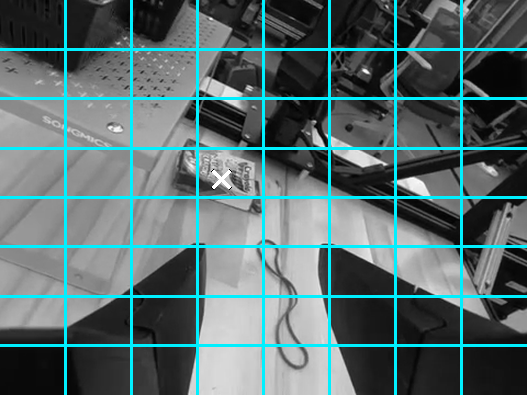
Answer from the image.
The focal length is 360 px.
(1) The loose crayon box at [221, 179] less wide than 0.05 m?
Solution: no
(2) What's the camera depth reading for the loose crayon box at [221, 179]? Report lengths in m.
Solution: ~0.436 m
